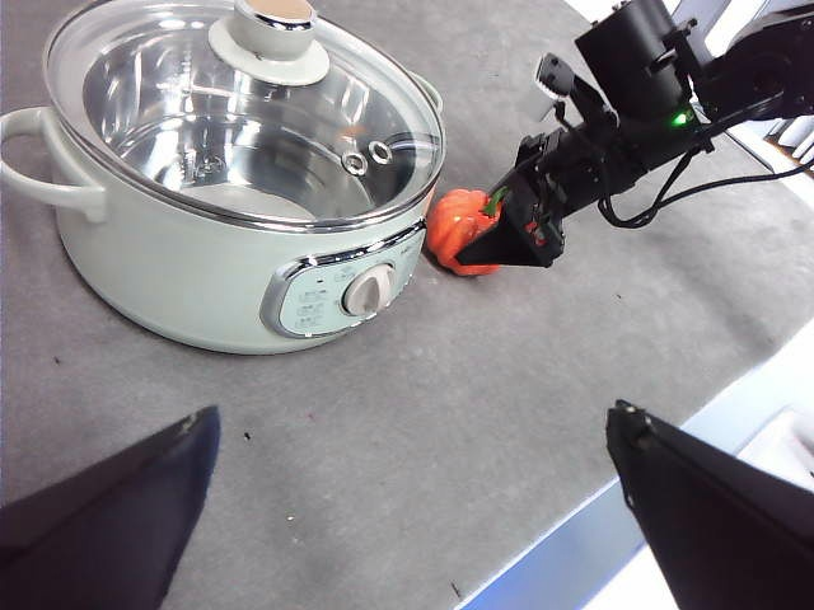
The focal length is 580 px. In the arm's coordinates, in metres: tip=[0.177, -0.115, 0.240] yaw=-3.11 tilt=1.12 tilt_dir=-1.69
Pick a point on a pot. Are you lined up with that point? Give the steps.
Pot: pixel (167, 281)
Where the gripper would land, going straight down: below the image
Offset right in the image ≈ -0.101 m
Offset up in the image ≈ 0.167 m
Image right, in the arm's axes = (cos(yaw), sin(yaw)) = (cos(-3.11), sin(-3.11)) = (-1.000, -0.032)
Image up, in the arm's axes = (-sin(yaw), cos(yaw)) = (0.032, -1.000)
Move = offset right * image right + offset up * image up = -0.101 * (-1.000, -0.032) + 0.167 * (0.032, -1.000) = (0.106, -0.164) m
Target = tip + move = (0.177, -0.115) + (0.106, -0.164) = (0.283, -0.279) m
Distance to move = sqrt(0.106^2 + (-0.164)^2) = 0.195 m
Lined up (within 0.02 m)? 0.195 >= 0.02, so no
